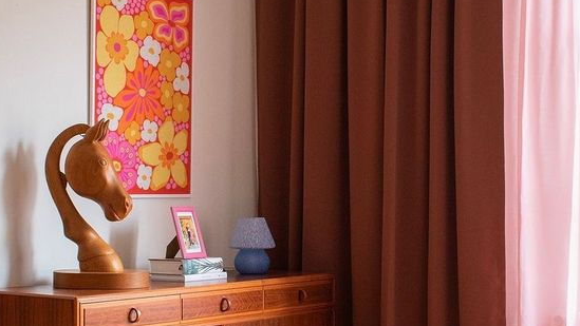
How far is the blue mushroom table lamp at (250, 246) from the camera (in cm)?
397.7
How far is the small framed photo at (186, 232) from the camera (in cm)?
379.7
